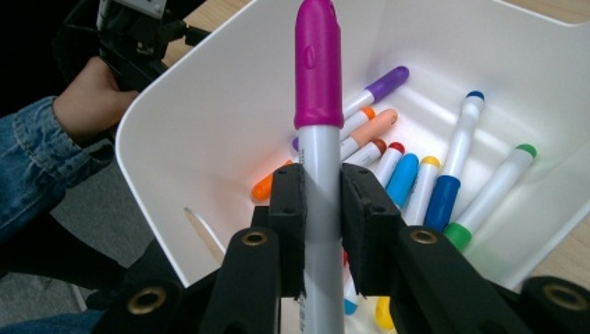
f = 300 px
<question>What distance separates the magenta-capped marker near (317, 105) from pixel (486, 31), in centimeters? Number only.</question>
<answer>20.8</answer>
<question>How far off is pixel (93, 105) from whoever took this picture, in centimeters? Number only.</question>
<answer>30.5</answer>
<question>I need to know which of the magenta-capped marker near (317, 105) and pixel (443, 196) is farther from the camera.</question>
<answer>pixel (443, 196)</answer>
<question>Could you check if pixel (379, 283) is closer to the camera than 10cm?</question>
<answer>Yes</answer>
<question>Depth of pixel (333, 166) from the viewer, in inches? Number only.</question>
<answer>3.7</answer>
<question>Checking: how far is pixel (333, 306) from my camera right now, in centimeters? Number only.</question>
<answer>9.0</answer>
